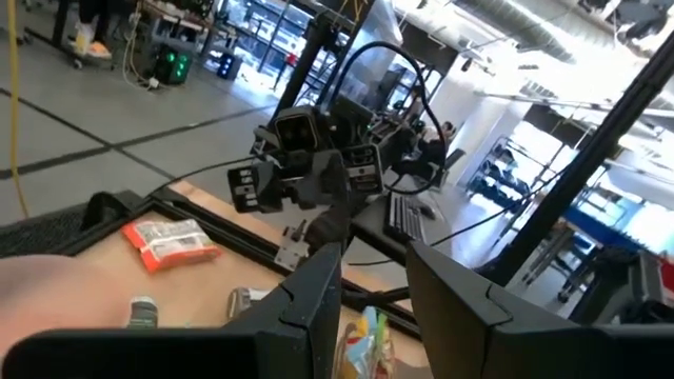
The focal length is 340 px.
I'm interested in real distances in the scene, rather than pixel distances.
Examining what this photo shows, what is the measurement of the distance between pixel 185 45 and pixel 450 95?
12.321 ft

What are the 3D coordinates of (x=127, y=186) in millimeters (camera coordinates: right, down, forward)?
(-1393, -42, 2228)

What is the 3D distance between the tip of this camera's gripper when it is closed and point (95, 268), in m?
0.481

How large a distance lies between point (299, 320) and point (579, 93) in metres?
5.423

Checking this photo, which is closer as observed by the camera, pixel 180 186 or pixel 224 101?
pixel 180 186

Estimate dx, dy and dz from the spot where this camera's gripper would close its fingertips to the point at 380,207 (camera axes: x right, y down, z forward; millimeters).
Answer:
(140, 35, 1142)

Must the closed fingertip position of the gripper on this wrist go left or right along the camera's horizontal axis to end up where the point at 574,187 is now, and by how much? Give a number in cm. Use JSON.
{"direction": "right", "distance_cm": 44.1}

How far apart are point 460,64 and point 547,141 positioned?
5.390 ft

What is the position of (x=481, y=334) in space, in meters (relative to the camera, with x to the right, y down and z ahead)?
(0.025, 0.025, 0.061)

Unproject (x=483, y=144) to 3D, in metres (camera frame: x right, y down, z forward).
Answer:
(2.130, -0.716, 5.023)

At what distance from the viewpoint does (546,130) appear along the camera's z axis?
15.694 feet

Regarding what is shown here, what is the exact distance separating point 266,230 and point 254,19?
5096 millimetres

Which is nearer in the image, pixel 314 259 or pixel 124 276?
pixel 314 259

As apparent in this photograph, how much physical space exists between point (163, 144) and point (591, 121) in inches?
202.86

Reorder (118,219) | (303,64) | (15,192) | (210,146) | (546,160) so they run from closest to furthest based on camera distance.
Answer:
(118,219) → (303,64) → (15,192) → (210,146) → (546,160)

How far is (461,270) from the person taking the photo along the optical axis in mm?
83

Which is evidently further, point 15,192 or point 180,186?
point 15,192

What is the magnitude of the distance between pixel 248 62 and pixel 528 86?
162.21 inches

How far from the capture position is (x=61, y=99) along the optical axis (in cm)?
278.8

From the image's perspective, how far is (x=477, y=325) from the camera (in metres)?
0.062

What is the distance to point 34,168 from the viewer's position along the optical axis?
6.374 ft

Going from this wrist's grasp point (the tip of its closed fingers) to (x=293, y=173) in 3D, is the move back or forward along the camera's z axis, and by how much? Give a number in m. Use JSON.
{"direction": "forward", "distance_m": 0.291}

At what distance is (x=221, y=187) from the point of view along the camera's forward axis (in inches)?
110.72

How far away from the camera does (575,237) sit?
14.908ft

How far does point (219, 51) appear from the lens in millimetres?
5095

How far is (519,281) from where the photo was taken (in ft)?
13.938

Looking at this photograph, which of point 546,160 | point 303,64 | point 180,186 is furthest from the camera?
point 546,160
